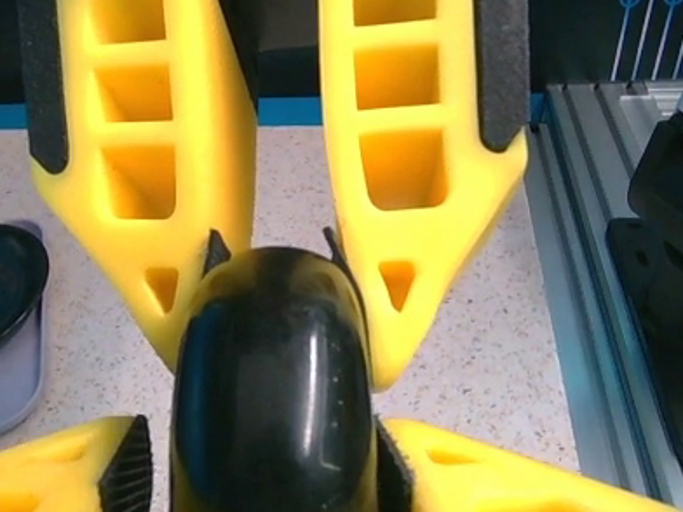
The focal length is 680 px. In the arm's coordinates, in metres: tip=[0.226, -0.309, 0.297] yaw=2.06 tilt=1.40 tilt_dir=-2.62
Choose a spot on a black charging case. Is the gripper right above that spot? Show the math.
Black charging case: at (274, 434)
Going straight down, the gripper lands at: (256, 453)
Offset right in the picture ≈ 0.006 m
Offset up in the picture ≈ -0.017 m (measured in the arm's xy plane; from this camera angle, the point appears above the landing spot)
Picture right, in the arm's axes = (cos(yaw), sin(yaw)) = (cos(2.06), sin(2.06)) = (-0.470, 0.883)
Picture up, in the arm's axes = (-sin(yaw), cos(yaw)) = (-0.883, -0.470)
Move = offset right · picture right + offset up · picture up = 0.006 · (-0.470, 0.883) + (-0.017) · (-0.883, -0.470) = (0.012, 0.013) m
New position = tip + move = (0.226, -0.309) + (0.012, 0.013) = (0.238, -0.296) m
Length of the move = √(0.012² + 0.013²) = 0.018 m
Lined up (within 0.02 m)? 0.018 < 0.02, so yes
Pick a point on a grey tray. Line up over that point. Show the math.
Grey tray: at (13, 389)
Going straight down, the gripper lands at: (256, 453)
Offset right in the picture ≈ -0.209 m
Offset up in the picture ≈ 0.238 m
Picture right, in the arm's axes = (cos(yaw), sin(yaw)) = (cos(2.06), sin(2.06)) = (-0.470, 0.883)
Picture up, in the arm's axes = (-sin(yaw), cos(yaw)) = (-0.883, -0.470)
Move = offset right · picture right + offset up · picture up = -0.209 · (-0.470, 0.883) + 0.238 · (-0.883, -0.470) = (-0.112, -0.296) m
New position = tip + move = (0.226, -0.309) + (-0.112, -0.296) = (0.114, -0.605) m
Length of the move = √((-0.112)² + (-0.296)²) = 0.316 m
Lined up before moving (within 0.02 m)? 0.316 ≥ 0.02, so no
